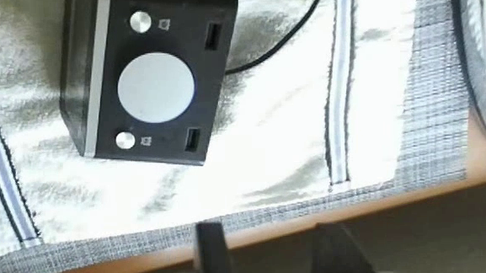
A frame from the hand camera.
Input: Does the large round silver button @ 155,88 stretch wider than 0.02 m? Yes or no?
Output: yes
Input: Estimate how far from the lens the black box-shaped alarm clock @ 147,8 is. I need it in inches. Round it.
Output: 12 in, roughly.
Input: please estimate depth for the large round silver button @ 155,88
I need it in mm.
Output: Somewhere near 314 mm.
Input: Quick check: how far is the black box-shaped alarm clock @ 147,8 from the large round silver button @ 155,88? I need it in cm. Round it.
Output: Best guess: 4 cm.
